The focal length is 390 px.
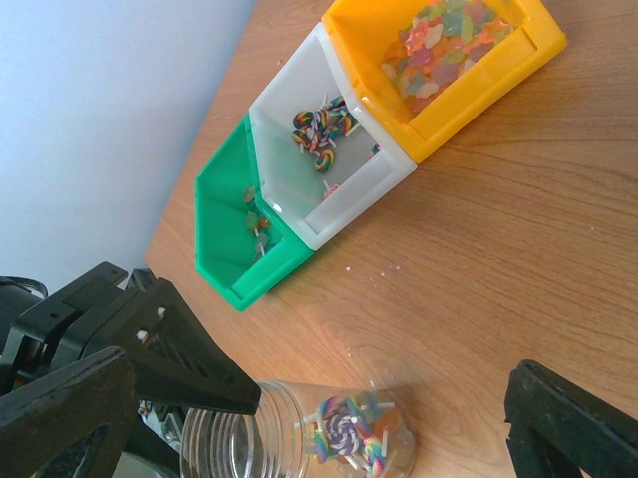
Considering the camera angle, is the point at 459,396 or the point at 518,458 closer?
the point at 518,458

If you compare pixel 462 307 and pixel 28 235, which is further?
pixel 28 235

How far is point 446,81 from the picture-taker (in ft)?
1.057

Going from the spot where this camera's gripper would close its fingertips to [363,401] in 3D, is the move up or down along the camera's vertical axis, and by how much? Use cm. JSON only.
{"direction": "down", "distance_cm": 7.5}

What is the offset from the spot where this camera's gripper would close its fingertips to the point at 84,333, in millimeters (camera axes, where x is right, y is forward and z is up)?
(-90, 50, -2)

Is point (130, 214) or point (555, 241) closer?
point (555, 241)

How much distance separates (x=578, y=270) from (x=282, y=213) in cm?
22.6

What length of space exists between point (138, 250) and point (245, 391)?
73.8cm

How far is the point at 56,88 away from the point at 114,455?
30.98 inches

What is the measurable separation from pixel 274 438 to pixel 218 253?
27.3 centimetres

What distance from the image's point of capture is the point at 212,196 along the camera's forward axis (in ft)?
1.579

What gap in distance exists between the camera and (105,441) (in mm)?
83

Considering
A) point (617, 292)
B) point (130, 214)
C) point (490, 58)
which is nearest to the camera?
point (617, 292)

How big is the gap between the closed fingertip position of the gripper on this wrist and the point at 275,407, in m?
0.115

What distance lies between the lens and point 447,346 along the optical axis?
267 mm

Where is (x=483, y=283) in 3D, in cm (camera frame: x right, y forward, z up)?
(11.0, 26.1, -3.0)

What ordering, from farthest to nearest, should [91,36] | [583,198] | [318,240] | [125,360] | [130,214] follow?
1. [130,214]
2. [91,36]
3. [318,240]
4. [583,198]
5. [125,360]

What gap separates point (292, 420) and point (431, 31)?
1.099 feet

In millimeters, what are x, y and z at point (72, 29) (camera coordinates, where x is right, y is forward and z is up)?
(-425, 665, 360)

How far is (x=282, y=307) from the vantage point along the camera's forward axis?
411mm

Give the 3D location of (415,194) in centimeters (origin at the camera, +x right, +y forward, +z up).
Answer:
(8.0, 32.7, 3.6)

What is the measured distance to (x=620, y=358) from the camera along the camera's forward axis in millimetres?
197

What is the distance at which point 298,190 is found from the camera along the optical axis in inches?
15.00

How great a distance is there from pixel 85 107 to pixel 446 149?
67.9 cm

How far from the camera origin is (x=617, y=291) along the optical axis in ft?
0.674

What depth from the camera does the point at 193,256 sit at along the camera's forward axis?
0.618m

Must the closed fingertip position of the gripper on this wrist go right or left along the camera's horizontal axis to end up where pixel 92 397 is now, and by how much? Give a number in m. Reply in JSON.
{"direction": "left", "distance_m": 0.045}
